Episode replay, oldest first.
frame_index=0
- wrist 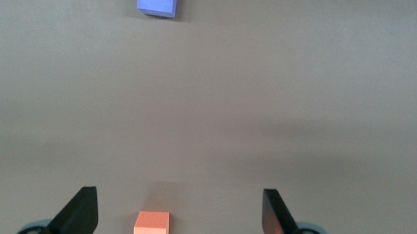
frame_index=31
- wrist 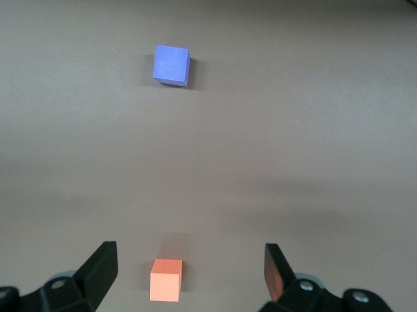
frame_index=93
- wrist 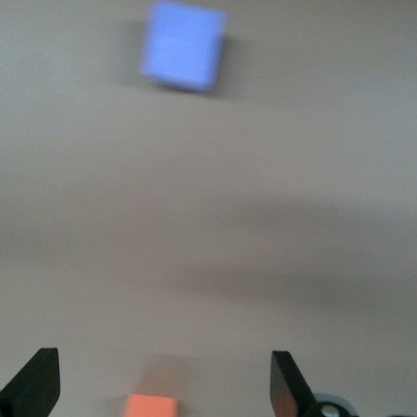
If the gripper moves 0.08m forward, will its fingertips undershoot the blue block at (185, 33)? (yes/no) Yes.
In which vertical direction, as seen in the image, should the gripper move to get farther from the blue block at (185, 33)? down
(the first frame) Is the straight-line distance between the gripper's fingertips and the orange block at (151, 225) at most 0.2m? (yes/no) No.
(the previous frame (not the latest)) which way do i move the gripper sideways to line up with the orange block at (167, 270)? left
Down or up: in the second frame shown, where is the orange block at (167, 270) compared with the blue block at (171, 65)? down
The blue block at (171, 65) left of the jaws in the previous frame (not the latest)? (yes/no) Yes.
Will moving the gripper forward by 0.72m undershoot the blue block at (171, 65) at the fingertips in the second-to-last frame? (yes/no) No.
